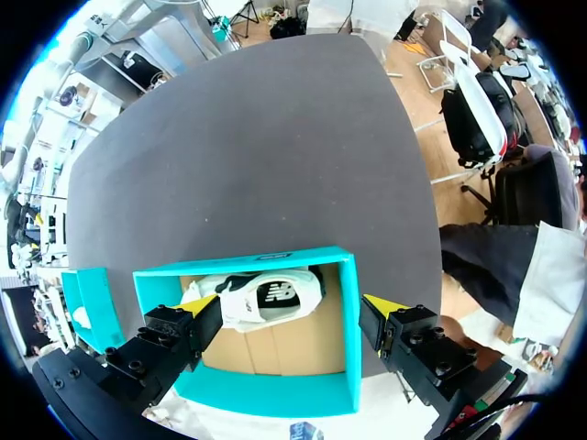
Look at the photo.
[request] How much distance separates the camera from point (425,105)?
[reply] In camera coordinates, point (425,105) has a depth of 1055 mm.
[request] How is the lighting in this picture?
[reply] Bright, with an overexposed background
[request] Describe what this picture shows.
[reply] A fisheye view of a dark grey table in a cluttered room, with a white and black shoe lying in an open teal box between two black gripper fingers with yellow tips.
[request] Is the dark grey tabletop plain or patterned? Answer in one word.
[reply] Plain
